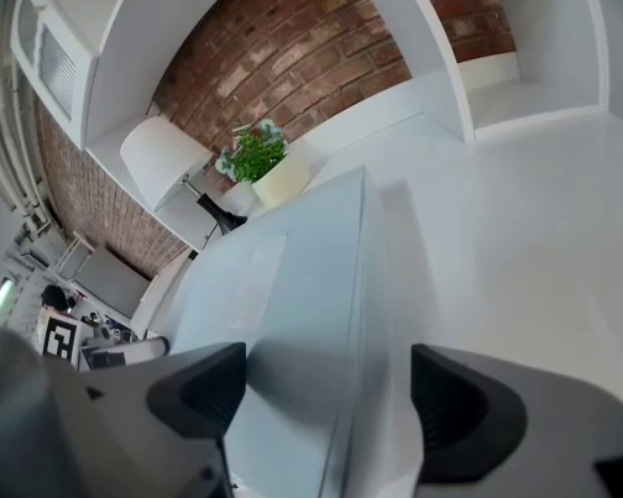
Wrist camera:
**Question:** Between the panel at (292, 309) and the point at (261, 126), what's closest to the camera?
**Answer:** The panel at (292, 309)

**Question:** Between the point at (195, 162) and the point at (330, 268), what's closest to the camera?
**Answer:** The point at (330, 268)

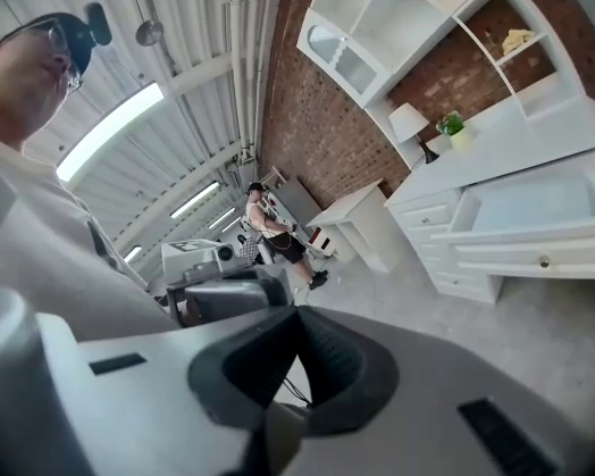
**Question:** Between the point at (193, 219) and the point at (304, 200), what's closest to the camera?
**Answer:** The point at (304, 200)

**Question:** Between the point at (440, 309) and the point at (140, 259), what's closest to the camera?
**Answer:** The point at (440, 309)

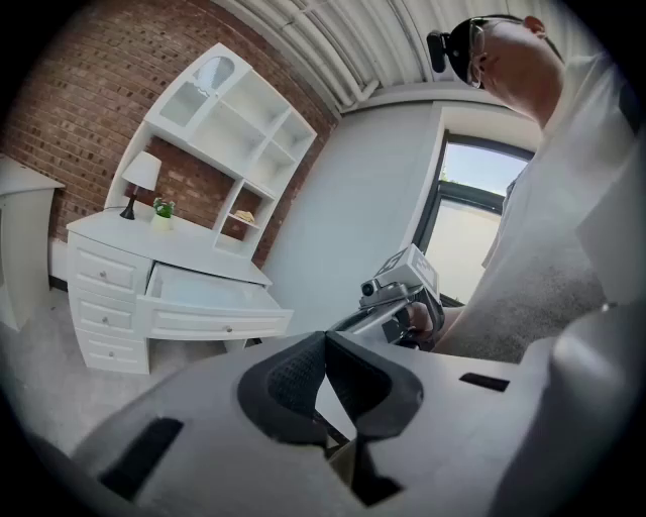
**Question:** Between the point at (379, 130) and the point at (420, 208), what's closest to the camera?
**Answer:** The point at (420, 208)

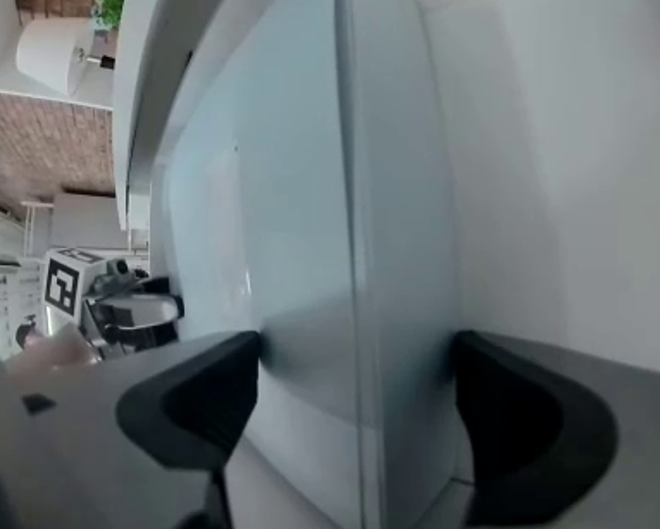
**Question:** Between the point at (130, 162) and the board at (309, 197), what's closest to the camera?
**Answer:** The board at (309, 197)

